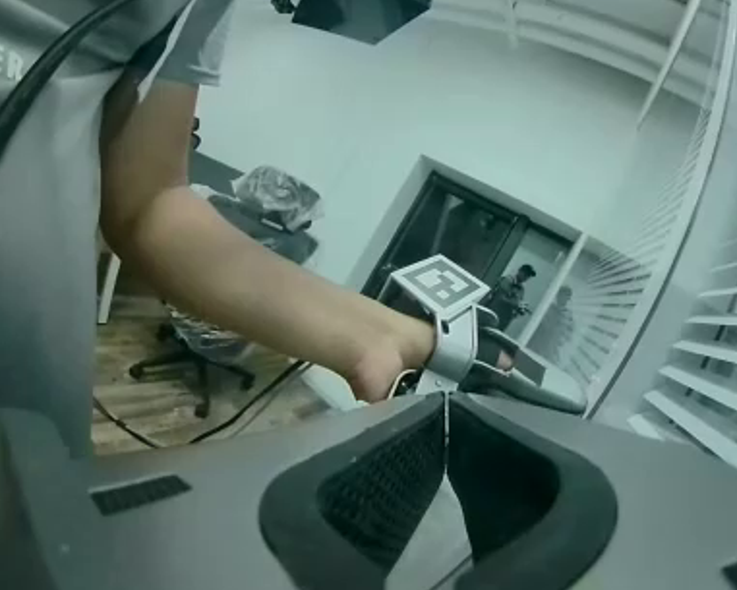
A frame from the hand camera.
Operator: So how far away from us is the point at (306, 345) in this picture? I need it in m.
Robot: 0.226 m
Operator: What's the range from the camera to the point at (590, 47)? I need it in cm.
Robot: 100.0 cm
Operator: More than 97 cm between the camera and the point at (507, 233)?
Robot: Yes
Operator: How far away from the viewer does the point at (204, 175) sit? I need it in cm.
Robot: 204.9 cm
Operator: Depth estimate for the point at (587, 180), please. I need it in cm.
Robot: 137.0 cm
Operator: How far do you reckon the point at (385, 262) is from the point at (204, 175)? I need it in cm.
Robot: 155.6 cm
